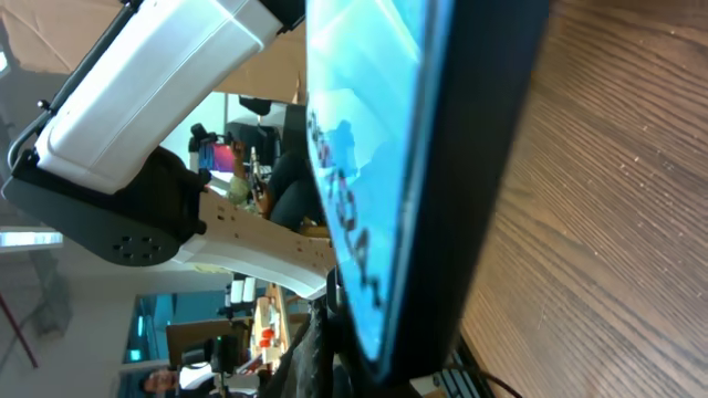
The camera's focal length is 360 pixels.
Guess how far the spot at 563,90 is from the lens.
about 12.7 in
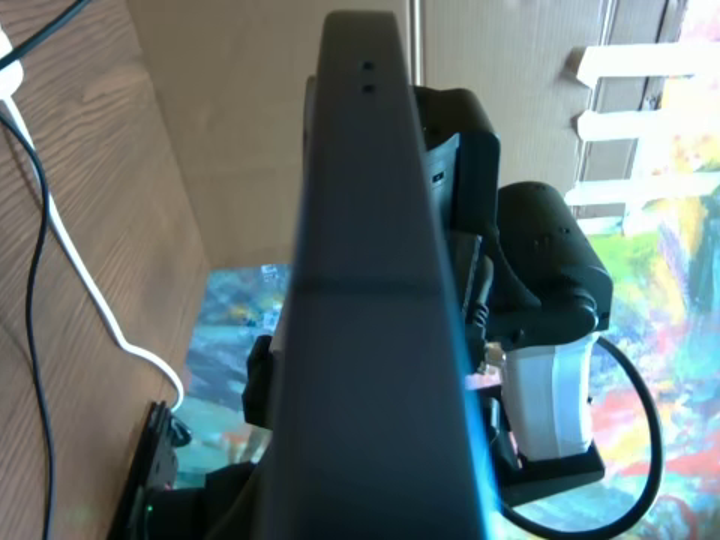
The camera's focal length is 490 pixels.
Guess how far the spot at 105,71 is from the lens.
about 24.0 in
